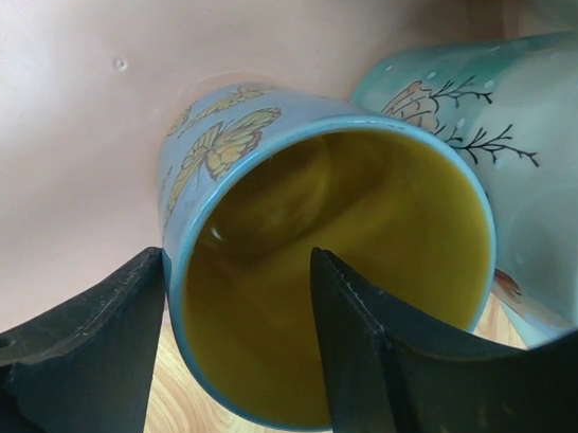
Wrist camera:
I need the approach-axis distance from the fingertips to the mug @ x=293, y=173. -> 6.1 centimeters
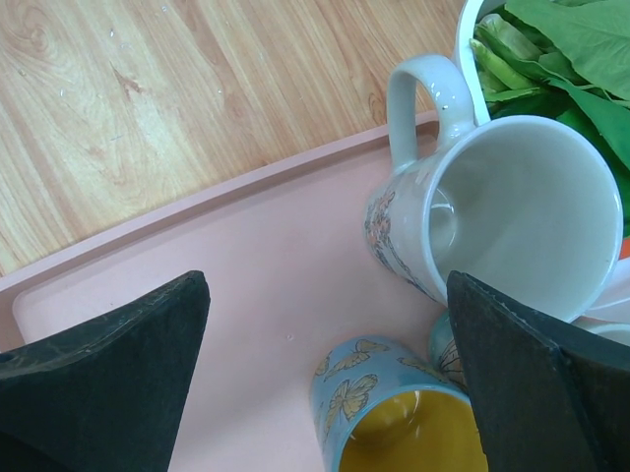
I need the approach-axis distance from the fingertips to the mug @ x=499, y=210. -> 9.6 centimeters
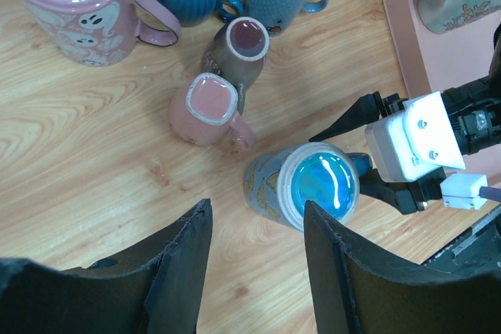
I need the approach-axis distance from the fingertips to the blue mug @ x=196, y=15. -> 24.2 centimeters
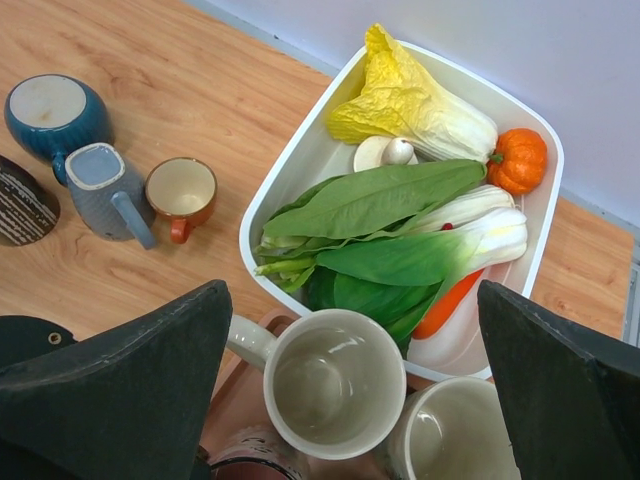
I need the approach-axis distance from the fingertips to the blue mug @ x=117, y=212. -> 18.1 centimeters
